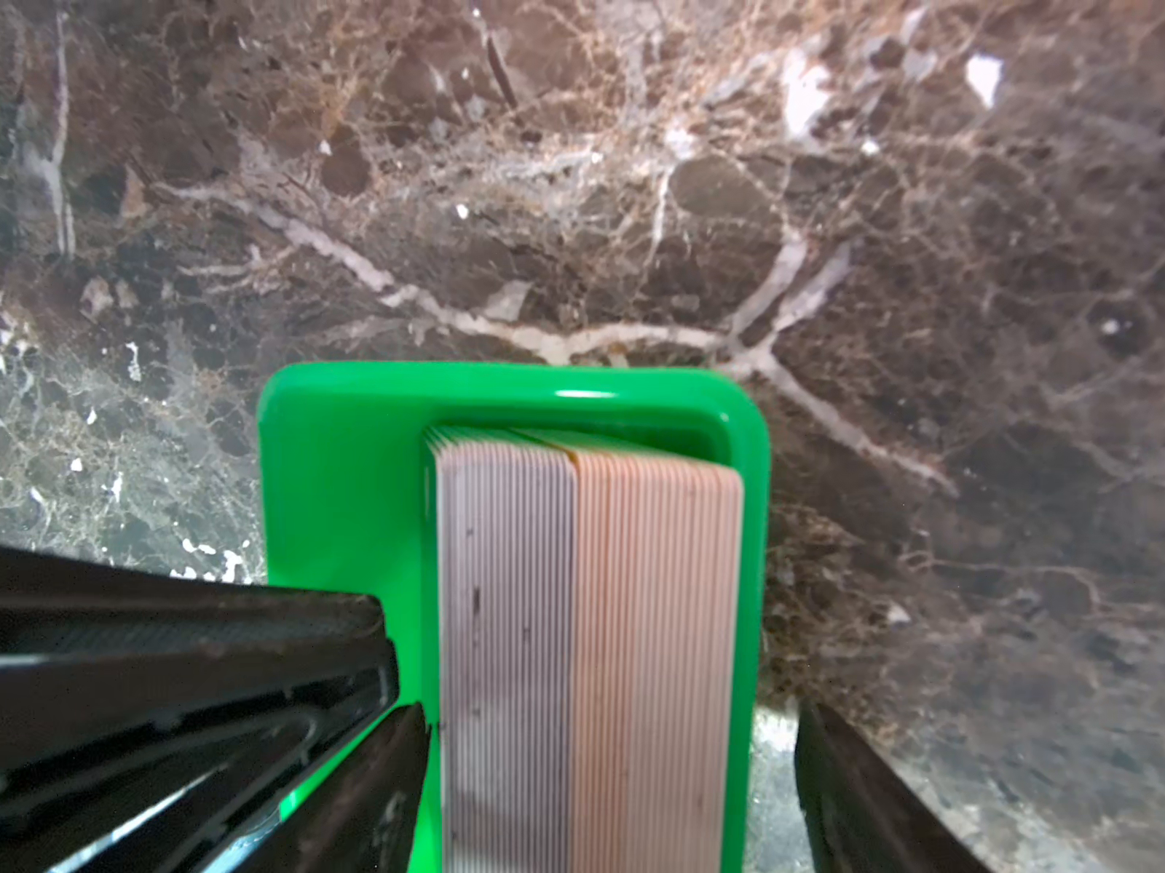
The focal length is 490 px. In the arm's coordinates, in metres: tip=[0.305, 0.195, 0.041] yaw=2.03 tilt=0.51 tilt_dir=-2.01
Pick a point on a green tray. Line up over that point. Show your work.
Green tray: pixel (343, 416)
Where the gripper would land: (602, 733)
Error right in the image: about -0.053 m
Error up in the image: about 0.057 m
Image right, in the arm's axes = (cos(yaw), sin(yaw)) = (cos(2.03), sin(2.03)) = (-0.443, 0.896)
Image up, in the arm's axes = (-sin(yaw), cos(yaw)) = (-0.896, -0.443)
Move = error right * image right + error up * image up = -0.053 * (-0.443, 0.896) + 0.057 * (-0.896, -0.443) = (-0.028, -0.073) m
New position = tip + move = (0.305, 0.195) + (-0.028, -0.073) = (0.277, 0.122) m
Length of the move = sqrt((-0.028)^2 + (-0.073)^2) = 0.078 m
Lined up before the move (within 0.02 m)? 0.078 >= 0.02, so no
